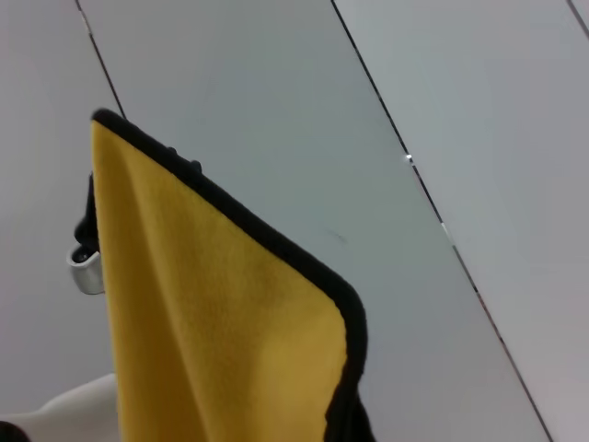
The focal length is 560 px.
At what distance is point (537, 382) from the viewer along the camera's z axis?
82.7 cm

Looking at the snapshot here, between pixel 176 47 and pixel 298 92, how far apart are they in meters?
0.206

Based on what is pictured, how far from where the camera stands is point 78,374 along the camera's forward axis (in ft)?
2.484

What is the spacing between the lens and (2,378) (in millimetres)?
743

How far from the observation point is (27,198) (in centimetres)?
80.3

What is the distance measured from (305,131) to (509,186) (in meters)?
0.317

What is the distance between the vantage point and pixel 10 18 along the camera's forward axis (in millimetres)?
871

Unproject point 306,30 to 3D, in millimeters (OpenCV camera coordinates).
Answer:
(9, -315, 920)

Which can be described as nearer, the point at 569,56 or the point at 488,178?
the point at 569,56

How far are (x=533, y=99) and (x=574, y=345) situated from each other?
1.104ft

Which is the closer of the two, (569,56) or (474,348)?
(569,56)

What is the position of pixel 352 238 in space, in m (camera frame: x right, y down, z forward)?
(0.077, 0.025, 0.835)

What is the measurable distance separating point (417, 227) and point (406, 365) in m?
0.205

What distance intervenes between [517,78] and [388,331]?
385 millimetres

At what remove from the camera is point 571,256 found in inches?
26.46

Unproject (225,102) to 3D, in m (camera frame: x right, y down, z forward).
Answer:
(-0.116, -0.187, 0.869)

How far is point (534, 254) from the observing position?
2.406 ft

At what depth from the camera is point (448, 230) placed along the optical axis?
86.6 centimetres

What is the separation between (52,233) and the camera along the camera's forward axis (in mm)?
794

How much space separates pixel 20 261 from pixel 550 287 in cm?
71.6
